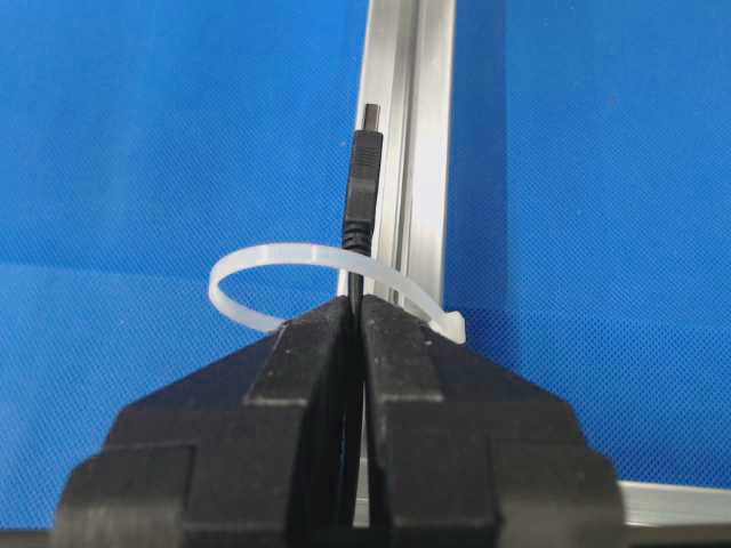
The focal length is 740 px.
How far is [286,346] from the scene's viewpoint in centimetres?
11.1

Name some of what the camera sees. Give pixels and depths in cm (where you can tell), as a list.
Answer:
- thin black wire [356, 285]
- silver frame rail [426, 137]: 22.9 cm
- dark plug [363, 183]: 16.7 cm

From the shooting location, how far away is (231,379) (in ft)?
0.301

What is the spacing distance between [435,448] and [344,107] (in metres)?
0.210

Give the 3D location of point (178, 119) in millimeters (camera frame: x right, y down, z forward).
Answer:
(-65, -59, 266)

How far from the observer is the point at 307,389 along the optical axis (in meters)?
0.088

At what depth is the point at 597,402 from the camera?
0.221 meters

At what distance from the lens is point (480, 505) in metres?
0.067

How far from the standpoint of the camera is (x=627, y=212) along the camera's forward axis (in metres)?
0.250

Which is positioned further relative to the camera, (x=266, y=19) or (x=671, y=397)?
(x=266, y=19)

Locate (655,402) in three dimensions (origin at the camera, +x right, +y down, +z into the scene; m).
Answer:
(0.087, 0.035, 0.221)

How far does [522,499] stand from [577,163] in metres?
0.211

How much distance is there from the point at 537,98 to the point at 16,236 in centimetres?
18.7

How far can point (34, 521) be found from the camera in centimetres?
20.3

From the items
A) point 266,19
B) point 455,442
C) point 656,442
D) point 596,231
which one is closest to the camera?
point 455,442

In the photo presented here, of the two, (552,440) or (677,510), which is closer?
(552,440)

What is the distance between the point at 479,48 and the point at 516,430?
0.764ft

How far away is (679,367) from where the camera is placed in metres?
0.226
